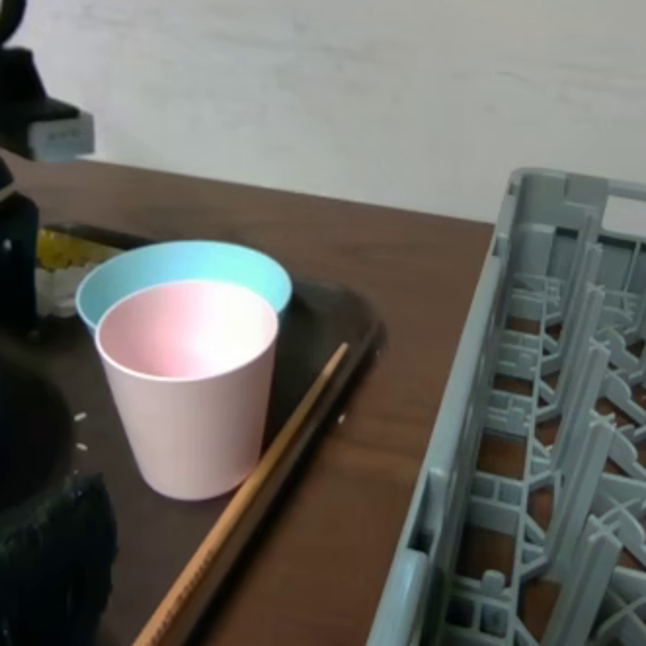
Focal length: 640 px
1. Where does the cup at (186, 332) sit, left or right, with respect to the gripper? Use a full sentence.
Relative to the end effector, the cup at (186, 332) falls on the left.
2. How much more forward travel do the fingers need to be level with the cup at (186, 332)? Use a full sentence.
Measured along the approach axis, the fingertips are short of the cup at (186, 332) by 19.5 cm.
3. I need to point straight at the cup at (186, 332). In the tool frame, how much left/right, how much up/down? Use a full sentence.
In gripper coordinates, pointing the fingers straight at the cup at (186, 332) calls for a shift of 10.9 cm to the left and 7.3 cm down.
